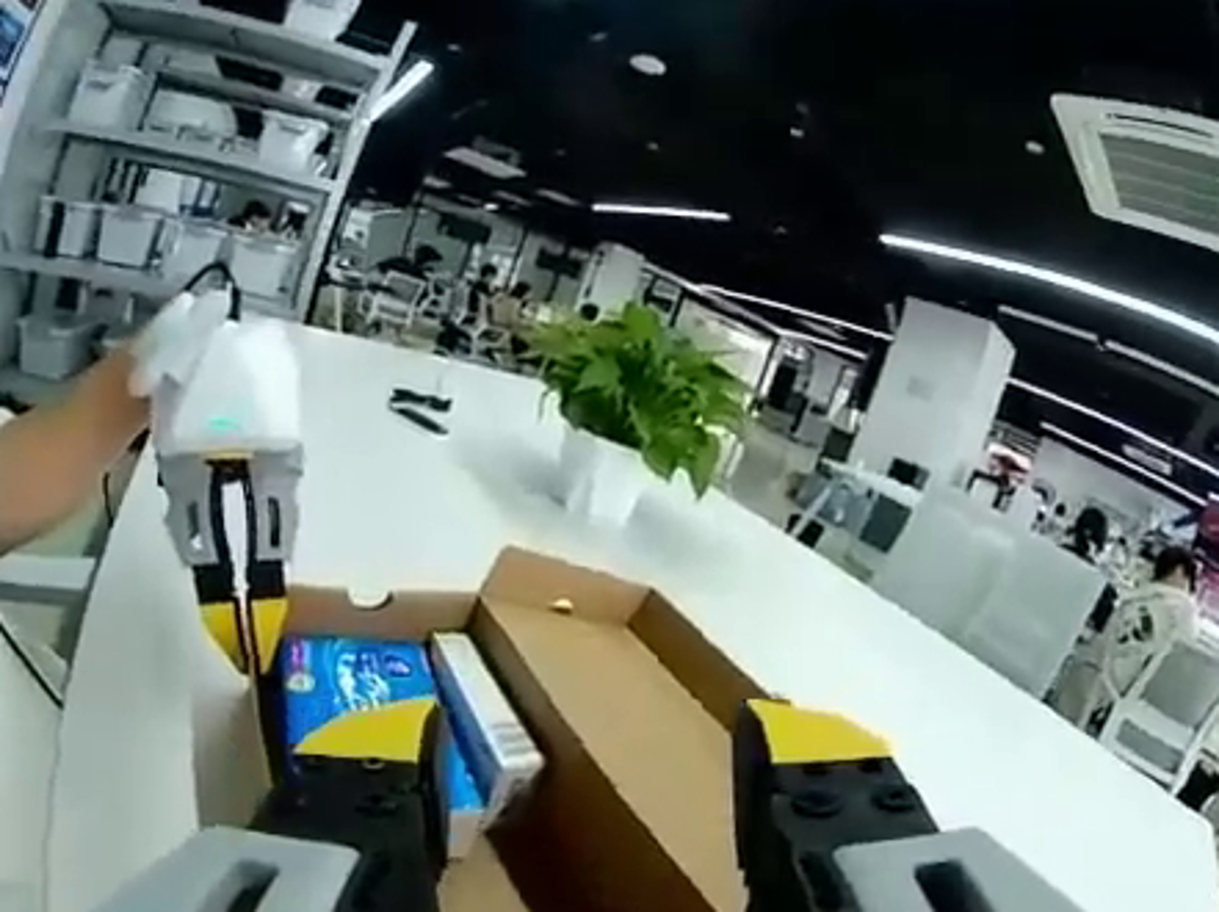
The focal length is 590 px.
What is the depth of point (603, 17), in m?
2.653
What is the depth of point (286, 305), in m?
2.262
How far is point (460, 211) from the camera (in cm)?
521.4
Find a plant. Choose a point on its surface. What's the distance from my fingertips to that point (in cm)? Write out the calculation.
Where the fingertips would meet: at (620, 682), depth ≈ 12.8 cm
Plant: at (631, 380), depth ≈ 83.0 cm
Ahead = object depth - fingertip depth = 83.0 - 12.8 = 70.2 cm
Right of the fingertips ≈ 7.3 cm
Down from the fingertips ≈ -14.7 cm
Distance = √(ahead² + right² + down²) = √(70.2² + 7.3² + (-14.7)²) = 72.1 cm
